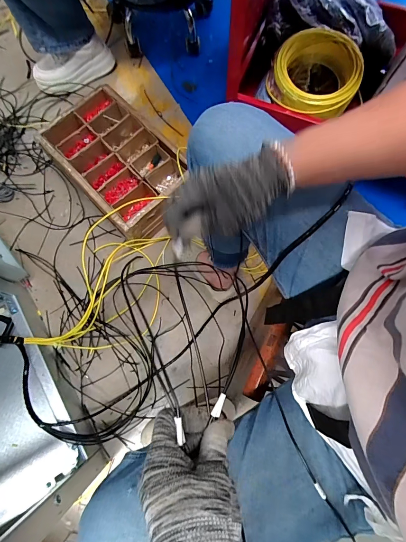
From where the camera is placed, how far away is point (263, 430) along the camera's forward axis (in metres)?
0.37

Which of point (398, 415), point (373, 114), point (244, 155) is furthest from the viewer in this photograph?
point (244, 155)

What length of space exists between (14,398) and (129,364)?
28.5 centimetres

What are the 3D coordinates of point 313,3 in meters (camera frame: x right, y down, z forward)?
(0.253, -0.612, 0.687)

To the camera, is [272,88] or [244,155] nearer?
[244,155]

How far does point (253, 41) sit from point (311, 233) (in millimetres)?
736

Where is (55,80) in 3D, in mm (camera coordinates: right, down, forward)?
(-440, -567, 894)

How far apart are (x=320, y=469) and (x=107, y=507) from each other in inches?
9.20

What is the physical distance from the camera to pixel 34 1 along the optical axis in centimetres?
71.7

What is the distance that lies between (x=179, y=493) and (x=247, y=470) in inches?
6.21

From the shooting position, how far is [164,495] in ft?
0.68

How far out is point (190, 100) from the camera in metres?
0.96

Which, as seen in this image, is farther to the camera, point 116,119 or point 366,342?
point 116,119

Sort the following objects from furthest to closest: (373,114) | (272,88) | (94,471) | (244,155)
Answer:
(272,88) → (94,471) → (244,155) → (373,114)

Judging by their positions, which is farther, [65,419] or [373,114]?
[65,419]

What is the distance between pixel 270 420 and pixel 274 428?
15mm

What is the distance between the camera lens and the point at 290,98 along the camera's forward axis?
2.198ft

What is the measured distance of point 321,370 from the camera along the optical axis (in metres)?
0.33

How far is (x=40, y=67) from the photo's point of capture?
0.88m

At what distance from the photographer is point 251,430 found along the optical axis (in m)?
0.38

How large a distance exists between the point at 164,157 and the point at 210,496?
2.498 feet

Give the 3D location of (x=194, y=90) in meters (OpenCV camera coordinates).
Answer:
(-0.028, -0.581, 0.969)

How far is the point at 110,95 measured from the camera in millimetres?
820
